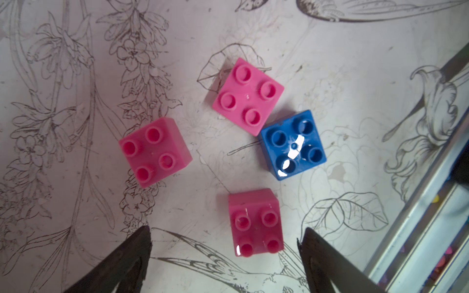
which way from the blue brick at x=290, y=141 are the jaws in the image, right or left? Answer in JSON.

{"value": "left"}

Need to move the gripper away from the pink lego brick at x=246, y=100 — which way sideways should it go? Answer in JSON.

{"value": "left"}

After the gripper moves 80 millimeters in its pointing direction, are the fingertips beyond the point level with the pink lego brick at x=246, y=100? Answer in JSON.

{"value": true}

